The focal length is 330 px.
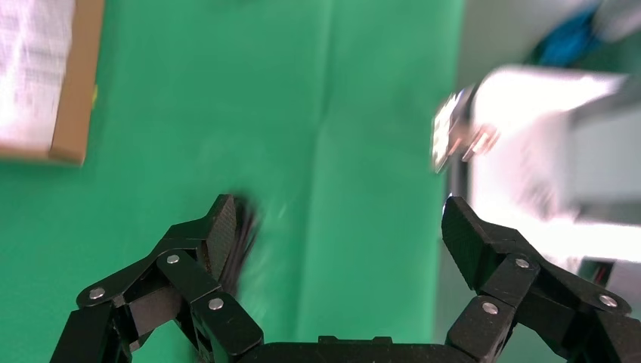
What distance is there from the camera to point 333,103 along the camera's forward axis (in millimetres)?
344

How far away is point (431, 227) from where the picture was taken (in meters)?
0.351

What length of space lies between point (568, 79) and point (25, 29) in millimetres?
565

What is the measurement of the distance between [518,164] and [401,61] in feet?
0.560

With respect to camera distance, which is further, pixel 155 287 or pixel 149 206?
pixel 149 206

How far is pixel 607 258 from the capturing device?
0.361 meters

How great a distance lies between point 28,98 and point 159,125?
12.5 centimetres

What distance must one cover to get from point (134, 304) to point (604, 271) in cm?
46.7

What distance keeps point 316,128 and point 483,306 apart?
0.911 feet

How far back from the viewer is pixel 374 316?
346 millimetres

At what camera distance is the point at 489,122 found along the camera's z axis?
356mm

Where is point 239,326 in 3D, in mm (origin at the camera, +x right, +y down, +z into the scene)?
(-20, 34, 78)

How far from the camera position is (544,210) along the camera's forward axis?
0.360 metres

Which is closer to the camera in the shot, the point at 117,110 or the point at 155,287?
the point at 155,287

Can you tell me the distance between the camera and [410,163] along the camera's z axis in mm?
349

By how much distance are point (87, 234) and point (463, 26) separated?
0.448m

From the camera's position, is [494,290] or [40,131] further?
[40,131]

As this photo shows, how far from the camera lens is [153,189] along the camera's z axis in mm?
329

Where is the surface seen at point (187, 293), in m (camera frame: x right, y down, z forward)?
(-0.037, 0.030, 0.090)

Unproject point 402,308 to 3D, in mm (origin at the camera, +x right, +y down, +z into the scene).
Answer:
(86, 131, 348)

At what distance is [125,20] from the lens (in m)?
0.329
